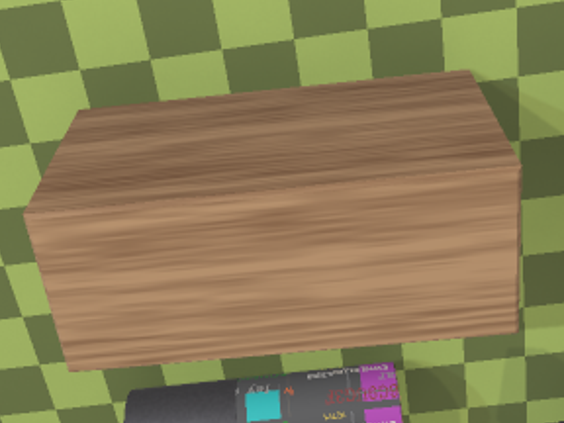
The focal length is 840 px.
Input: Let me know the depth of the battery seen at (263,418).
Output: Seen from the camera, the battery seen at (263,418) lies at a depth of 8.4 in.
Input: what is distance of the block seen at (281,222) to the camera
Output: The range from the camera to the block seen at (281,222) is 5.9 in.
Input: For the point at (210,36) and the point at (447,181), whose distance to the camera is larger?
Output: When the point at (210,36) and the point at (447,181) are compared by camera distance, the farther is the point at (210,36).
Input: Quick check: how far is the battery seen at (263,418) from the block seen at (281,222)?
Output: A straight line from the battery seen at (263,418) to the block seen at (281,222) would be 3.2 in long.
